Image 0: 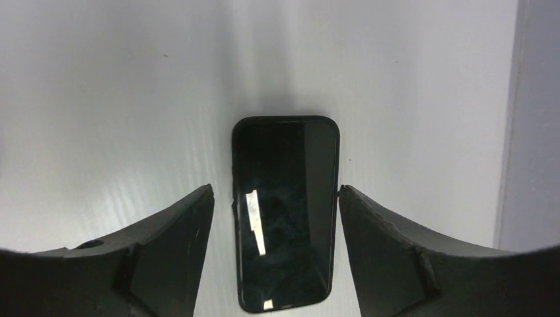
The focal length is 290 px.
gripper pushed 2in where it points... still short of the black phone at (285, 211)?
no

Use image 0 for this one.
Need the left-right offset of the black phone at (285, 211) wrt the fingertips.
Probably 0.3in to the right.

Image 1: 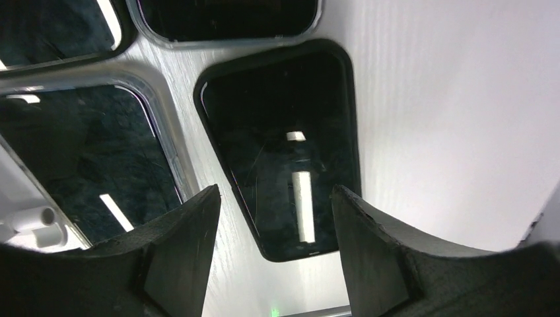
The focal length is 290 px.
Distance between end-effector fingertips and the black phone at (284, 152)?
About 0.9in straight-line.

